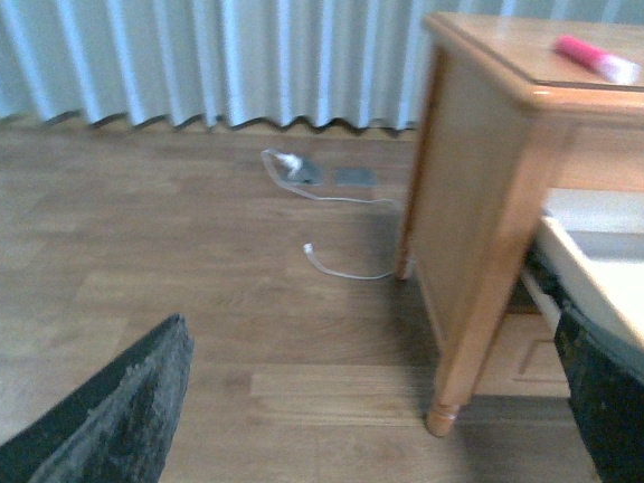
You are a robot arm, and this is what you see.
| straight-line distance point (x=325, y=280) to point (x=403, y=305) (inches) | 6.8 |
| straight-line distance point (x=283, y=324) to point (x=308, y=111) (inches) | 38.1 |
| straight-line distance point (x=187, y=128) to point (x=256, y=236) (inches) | 30.1 |
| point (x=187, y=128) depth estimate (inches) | 64.5 |
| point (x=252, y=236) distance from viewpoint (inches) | 42.6 |
